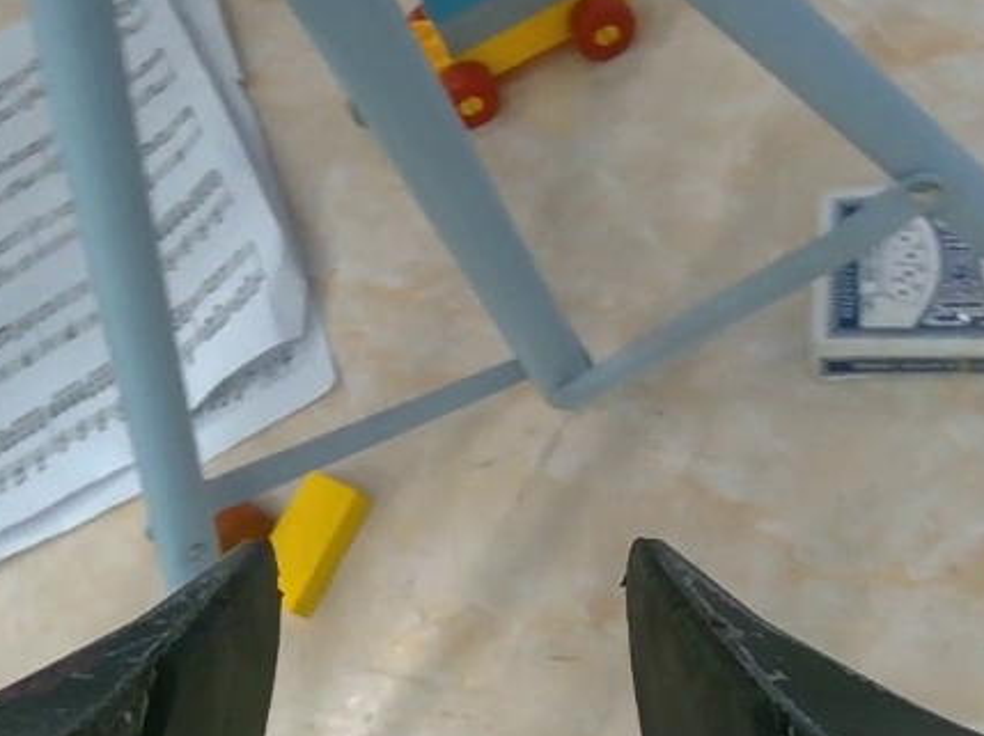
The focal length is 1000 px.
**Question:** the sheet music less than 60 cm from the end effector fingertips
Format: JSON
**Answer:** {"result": true}

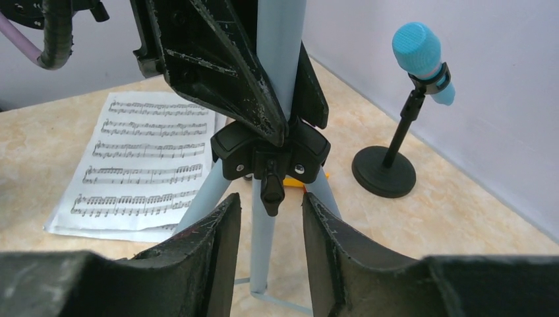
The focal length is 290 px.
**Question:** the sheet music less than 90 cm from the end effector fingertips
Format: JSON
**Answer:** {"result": true}

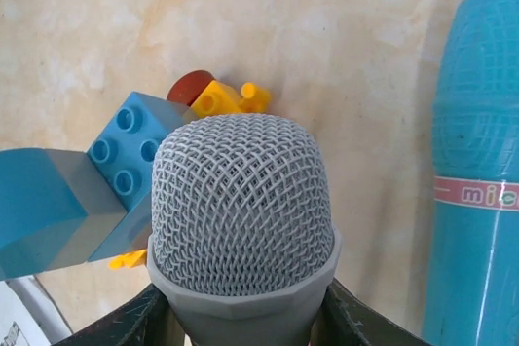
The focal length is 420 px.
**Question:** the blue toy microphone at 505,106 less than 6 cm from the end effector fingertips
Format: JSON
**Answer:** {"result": false}

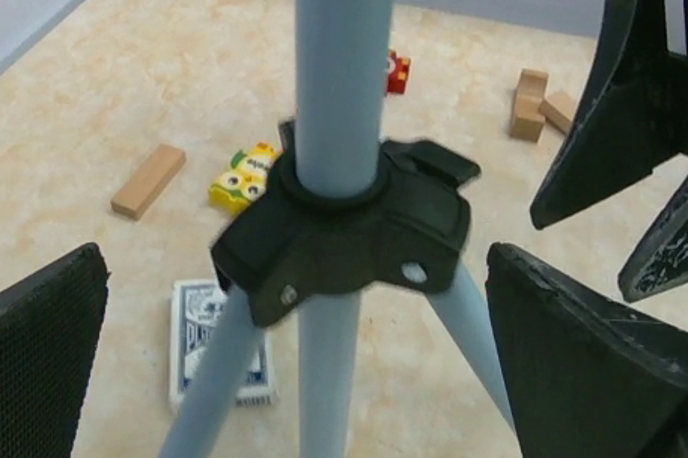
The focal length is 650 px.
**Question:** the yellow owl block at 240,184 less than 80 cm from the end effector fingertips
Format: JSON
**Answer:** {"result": true}

